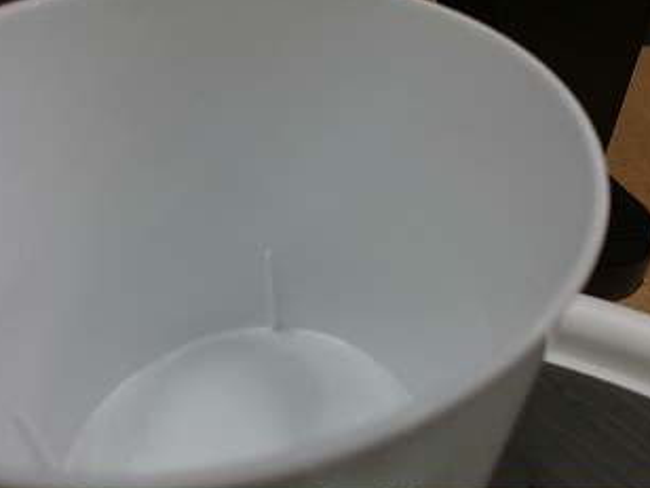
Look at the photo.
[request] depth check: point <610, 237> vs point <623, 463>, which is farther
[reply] point <610, 237>
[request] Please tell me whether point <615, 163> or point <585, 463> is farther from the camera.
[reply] point <615, 163>
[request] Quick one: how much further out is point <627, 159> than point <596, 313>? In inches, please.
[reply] 16.7 inches
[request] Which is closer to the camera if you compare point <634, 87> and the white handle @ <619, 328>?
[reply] the white handle @ <619, 328>
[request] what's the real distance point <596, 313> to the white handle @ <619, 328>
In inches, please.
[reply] 0.2 inches
